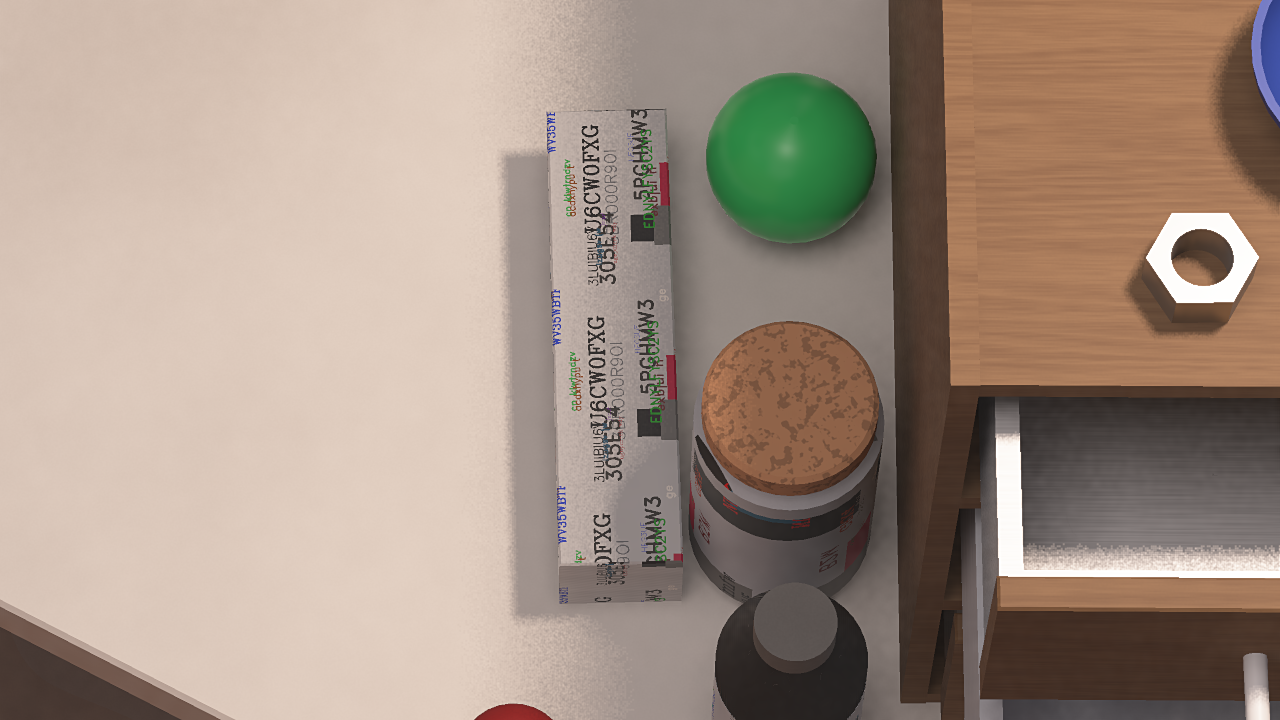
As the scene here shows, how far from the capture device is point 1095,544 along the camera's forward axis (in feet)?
6.094

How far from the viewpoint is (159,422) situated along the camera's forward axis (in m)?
2.102

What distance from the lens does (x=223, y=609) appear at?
6.798 feet

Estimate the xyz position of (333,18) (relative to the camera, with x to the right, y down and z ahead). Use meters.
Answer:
(-0.123, -0.137, 2.172)

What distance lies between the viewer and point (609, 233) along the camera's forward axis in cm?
209.0

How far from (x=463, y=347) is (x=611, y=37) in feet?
0.482

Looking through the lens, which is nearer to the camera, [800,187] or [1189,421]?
[1189,421]

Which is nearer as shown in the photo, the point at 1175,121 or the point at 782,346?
the point at 1175,121

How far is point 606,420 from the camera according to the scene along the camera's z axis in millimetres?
2059

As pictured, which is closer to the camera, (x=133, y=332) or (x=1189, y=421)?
(x=1189, y=421)

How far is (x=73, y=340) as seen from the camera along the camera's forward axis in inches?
83.29

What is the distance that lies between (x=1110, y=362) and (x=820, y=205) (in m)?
0.326

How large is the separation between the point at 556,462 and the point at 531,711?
9.8cm

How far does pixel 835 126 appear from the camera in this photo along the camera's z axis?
6.841 ft

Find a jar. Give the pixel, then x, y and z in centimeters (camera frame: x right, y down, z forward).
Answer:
(784,461), at (5.2, 3.7, 195.7)

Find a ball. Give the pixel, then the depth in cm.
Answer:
(791, 157), 207.9 cm

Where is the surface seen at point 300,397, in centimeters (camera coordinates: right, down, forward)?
(-13.2, 1.5, 210.7)

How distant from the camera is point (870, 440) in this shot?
77.38 inches

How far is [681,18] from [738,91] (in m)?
0.076
